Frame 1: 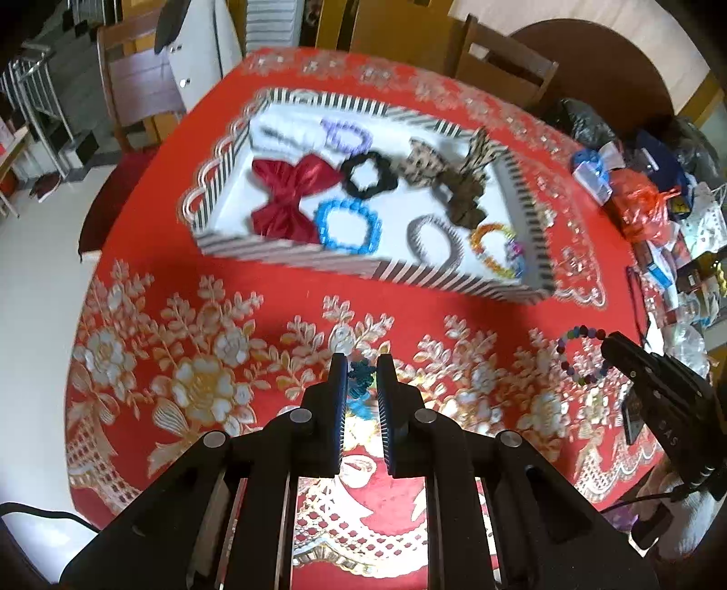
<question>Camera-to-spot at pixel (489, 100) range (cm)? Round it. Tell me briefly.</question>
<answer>It's roughly 47 centimetres from the lens.</answer>
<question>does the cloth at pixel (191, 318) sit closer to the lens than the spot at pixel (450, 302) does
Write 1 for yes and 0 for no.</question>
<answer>1</answer>
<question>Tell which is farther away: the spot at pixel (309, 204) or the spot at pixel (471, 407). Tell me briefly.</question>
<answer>Probably the spot at pixel (309, 204).</answer>
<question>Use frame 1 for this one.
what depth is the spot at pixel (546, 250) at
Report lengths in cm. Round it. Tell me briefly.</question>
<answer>About 25 centimetres.</answer>
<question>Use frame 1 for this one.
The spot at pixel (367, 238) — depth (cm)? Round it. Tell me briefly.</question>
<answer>The camera is 24 centimetres from the spot at pixel (367, 238).</answer>
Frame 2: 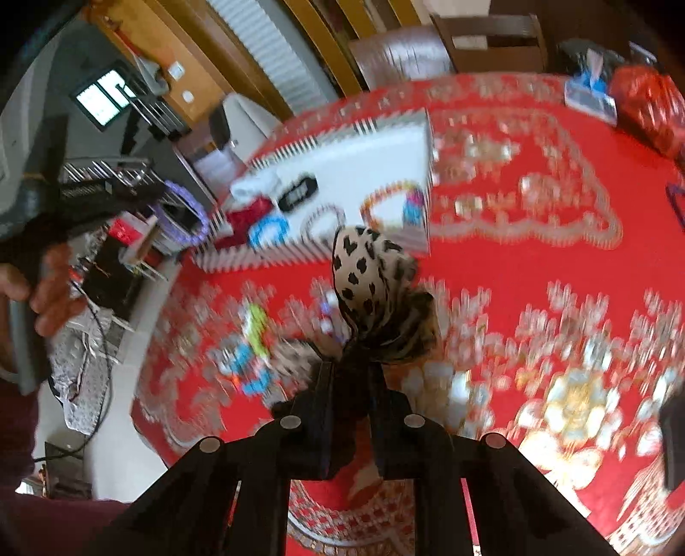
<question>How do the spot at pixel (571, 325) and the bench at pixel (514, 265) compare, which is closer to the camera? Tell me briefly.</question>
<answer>That's the spot at pixel (571, 325).</answer>
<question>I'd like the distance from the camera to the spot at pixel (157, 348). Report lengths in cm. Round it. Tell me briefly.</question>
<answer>About 35 centimetres.</answer>
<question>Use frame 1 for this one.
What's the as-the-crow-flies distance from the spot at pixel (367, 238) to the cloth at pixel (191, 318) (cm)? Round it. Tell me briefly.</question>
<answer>Straight line: 16 centimetres.</answer>
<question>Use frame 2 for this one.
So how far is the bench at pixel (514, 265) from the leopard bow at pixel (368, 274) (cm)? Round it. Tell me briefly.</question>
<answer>approx 14 centimetres</answer>
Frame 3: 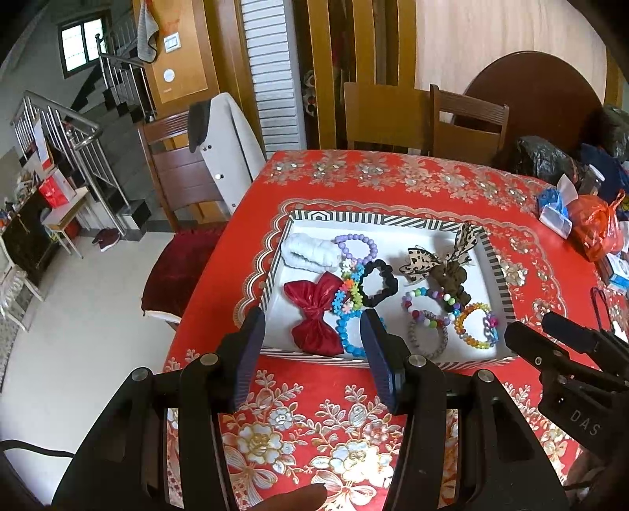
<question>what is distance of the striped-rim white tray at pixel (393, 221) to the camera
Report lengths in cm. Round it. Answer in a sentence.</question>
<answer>The striped-rim white tray at pixel (393, 221) sits about 37 centimetres away.</answer>
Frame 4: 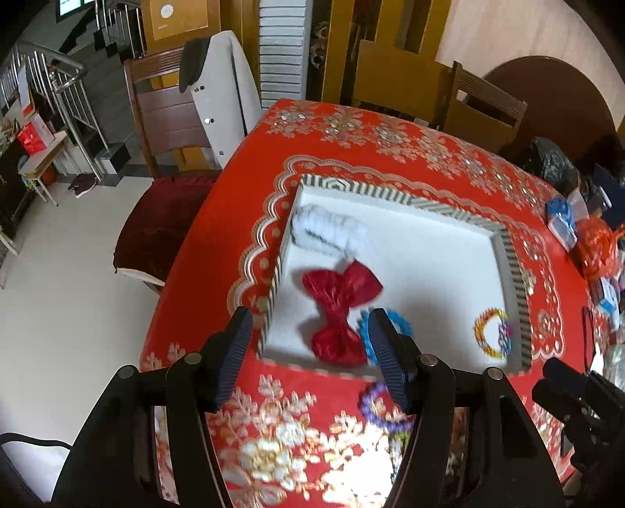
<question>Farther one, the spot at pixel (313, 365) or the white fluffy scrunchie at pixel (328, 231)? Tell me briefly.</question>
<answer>I'd go with the white fluffy scrunchie at pixel (328, 231).</answer>
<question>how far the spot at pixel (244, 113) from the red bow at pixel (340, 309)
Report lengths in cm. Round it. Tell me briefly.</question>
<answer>Estimated: 71 centimetres.</answer>
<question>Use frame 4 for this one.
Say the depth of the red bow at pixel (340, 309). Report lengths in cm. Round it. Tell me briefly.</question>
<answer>Depth: 23 centimetres.</answer>
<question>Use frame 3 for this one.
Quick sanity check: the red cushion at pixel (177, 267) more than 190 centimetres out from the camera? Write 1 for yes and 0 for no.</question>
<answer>0</answer>
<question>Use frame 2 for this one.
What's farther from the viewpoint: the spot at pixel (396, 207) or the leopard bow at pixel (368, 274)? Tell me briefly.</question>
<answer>It's the spot at pixel (396, 207).</answer>
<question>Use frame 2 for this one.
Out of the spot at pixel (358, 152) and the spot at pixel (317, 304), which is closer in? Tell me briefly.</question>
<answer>The spot at pixel (317, 304) is in front.</answer>
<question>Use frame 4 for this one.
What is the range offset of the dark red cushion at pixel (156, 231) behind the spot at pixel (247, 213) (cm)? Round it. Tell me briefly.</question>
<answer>Around 34 centimetres, I think.</answer>
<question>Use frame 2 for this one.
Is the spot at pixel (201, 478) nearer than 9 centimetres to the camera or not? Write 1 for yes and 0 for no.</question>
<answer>1</answer>
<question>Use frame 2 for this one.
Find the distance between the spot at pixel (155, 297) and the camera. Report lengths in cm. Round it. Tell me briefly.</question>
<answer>Around 226 centimetres.</answer>
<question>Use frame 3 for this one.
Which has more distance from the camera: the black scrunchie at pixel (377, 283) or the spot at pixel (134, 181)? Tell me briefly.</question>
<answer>I think the spot at pixel (134, 181).</answer>
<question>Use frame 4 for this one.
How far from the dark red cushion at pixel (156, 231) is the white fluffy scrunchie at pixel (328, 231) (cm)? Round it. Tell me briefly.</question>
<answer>roughly 64 centimetres</answer>
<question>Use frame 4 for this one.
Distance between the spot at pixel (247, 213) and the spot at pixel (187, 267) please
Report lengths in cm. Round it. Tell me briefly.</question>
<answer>It's about 10 centimetres.</answer>
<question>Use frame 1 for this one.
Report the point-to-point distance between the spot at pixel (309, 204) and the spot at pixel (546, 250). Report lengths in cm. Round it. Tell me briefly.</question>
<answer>Approximately 25 centimetres.</answer>
